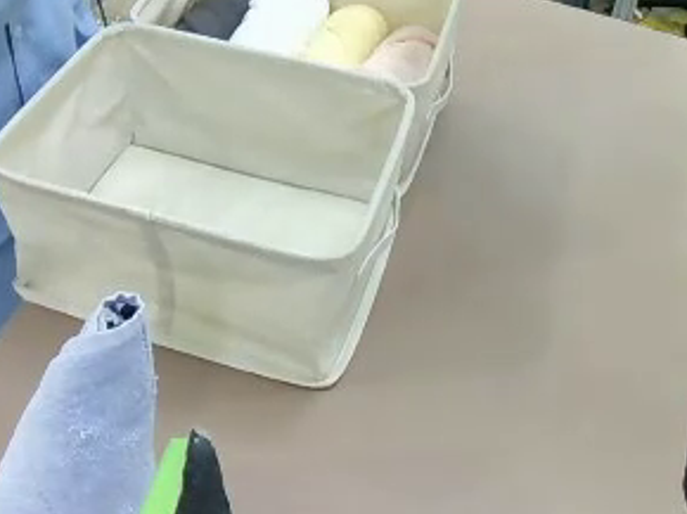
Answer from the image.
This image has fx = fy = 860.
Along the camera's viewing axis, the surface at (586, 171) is 0.864 m out.
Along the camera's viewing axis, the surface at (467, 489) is 0.591 m out.
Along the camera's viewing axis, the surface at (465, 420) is 0.633 m out.
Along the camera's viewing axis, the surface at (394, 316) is 0.699 m out.
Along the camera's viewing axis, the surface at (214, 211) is 0.754 m out.
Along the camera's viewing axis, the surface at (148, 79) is 0.747 m out.
